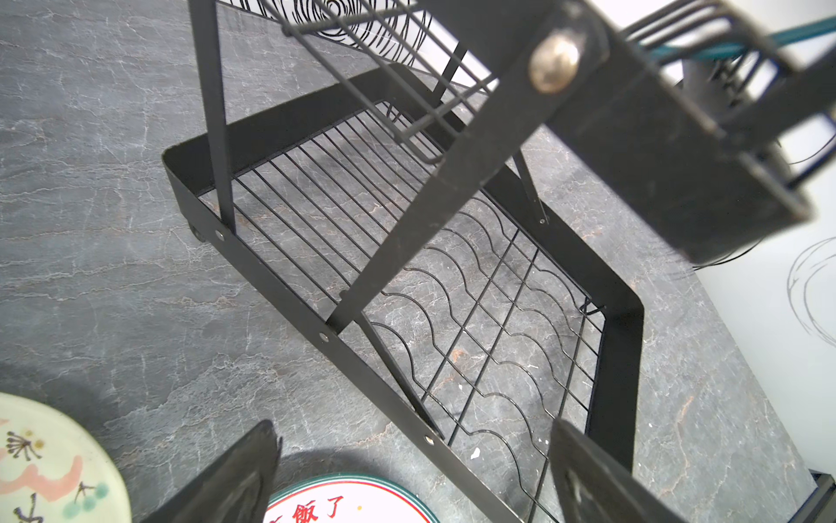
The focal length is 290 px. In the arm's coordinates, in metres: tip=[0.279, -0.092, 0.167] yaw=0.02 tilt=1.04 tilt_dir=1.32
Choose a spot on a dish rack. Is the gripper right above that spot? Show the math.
Dish rack: pixel (364, 197)
Where the gripper would land: (328, 436)
Offset right in the picture ≈ 0.007 m
Offset up in the picture ≈ 0.221 m
Picture right, in the arm's axes = (cos(yaw), sin(yaw)) = (cos(0.02), sin(0.02)) = (1.000, 0.020)
Picture up, in the arm's axes = (-sin(yaw), cos(yaw)) = (-0.020, 1.000)
Move = offset right × picture right + offset up × picture up = 0.007 × (1.000, 0.020) + 0.221 × (-0.020, 1.000) = (0.003, 0.221) m
Target = tip + move = (0.279, -0.092) + (0.003, 0.221) = (0.282, 0.129) m
Distance to move = √(0.003² + 0.221²) = 0.221 m
Lined up (within 0.02 m)? 0.221 ≥ 0.02, so no
